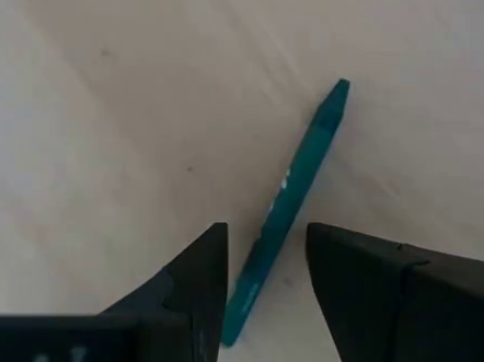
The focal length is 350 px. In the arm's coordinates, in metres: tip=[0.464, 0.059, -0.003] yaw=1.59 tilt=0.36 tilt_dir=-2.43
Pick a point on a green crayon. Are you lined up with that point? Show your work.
Green crayon: at (288, 202)
Where the gripper would land: (278, 229)
Error right in the image ≈ 0.003 m
Error up in the image ≈ 0.009 m
Image right, in the arm's axes = (cos(yaw), sin(yaw)) = (cos(1.59), sin(1.59)) = (-0.019, 1.000)
Image up, in the arm's axes = (-sin(yaw), cos(yaw)) = (-1.000, -0.019)
Move = error right × image right + error up × image up = 0.003 × (-0.019, 1.000) + 0.009 × (-1.000, -0.019) = (-0.009, 0.003) m
Target = tip + move = (0.464, 0.059) + (-0.009, 0.003) = (0.455, 0.062) m
Length of the move = √((-0.009)² + 0.003²) = 0.009 m
Lined up (within 0.02 m)? 0.009 < 0.02, so yes
